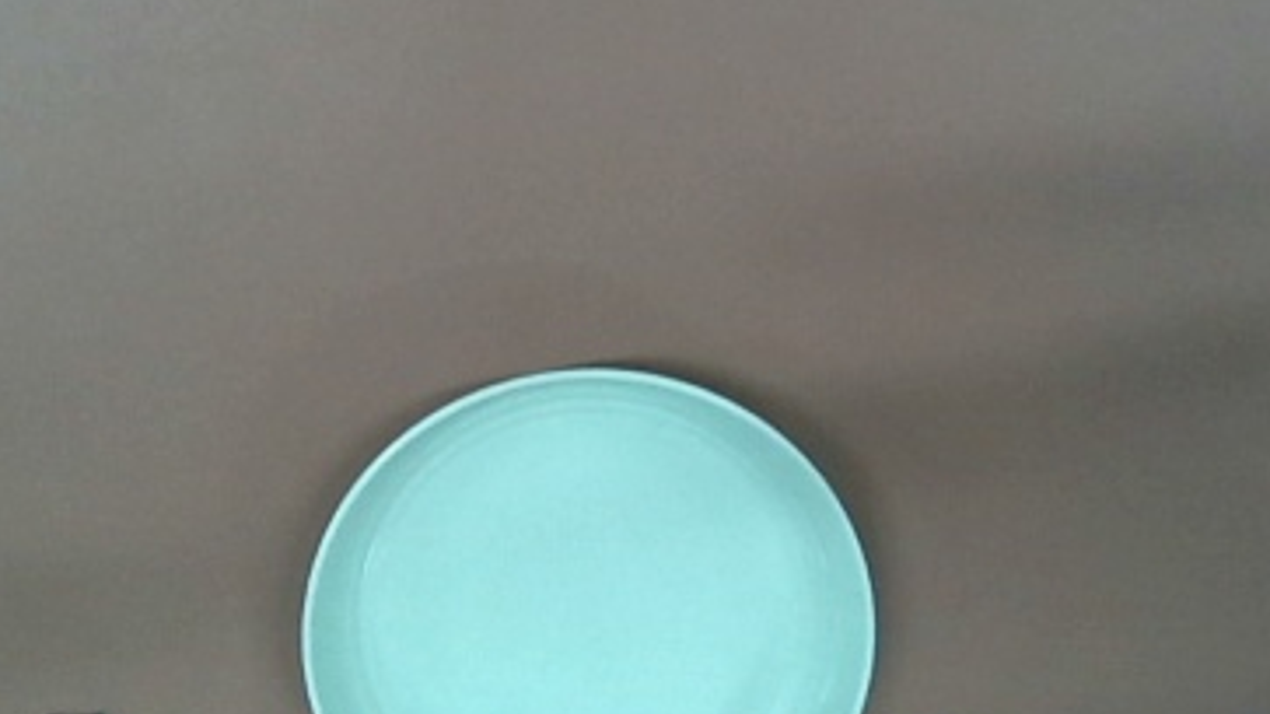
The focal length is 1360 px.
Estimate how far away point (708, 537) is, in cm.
48.4
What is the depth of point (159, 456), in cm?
47.9
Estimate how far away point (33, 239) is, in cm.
46.4
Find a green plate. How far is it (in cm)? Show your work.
Location: (589, 600)
Opposite edges: (306, 635), (872, 635)
Span in the image = 872 − 306 = 566 px
Actual span ≈ 19.7 cm
Depth = focal length × actual span / span in the image = 1360 × 19.7 / 566 = 47.3 cm
